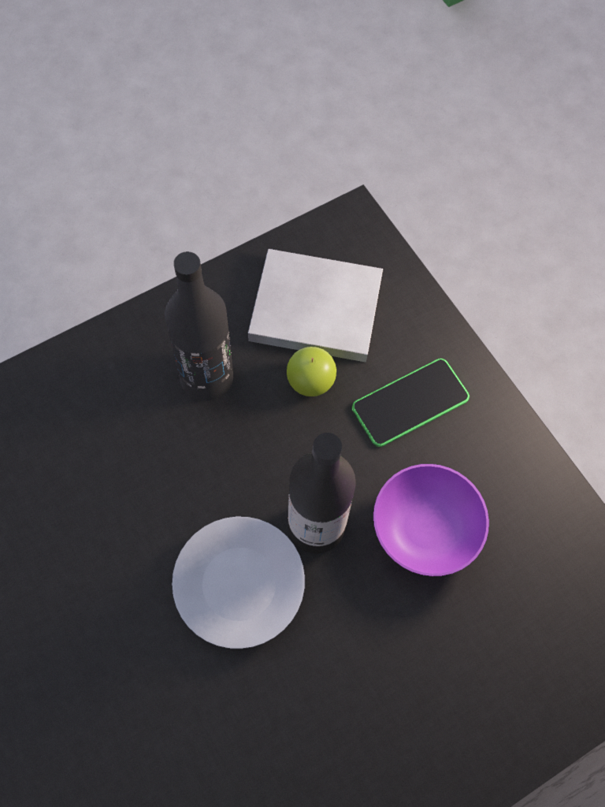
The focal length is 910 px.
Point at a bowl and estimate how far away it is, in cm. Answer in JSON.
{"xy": [431, 519], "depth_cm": 121.2}
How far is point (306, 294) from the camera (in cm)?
131.9
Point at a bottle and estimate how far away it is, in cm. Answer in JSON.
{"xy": [198, 332], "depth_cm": 109.9}
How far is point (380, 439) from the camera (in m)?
1.252
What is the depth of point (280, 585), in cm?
117.0
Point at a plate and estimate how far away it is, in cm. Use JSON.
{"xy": [238, 582], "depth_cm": 117.3}
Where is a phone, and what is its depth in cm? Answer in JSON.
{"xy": [410, 402], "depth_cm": 127.5}
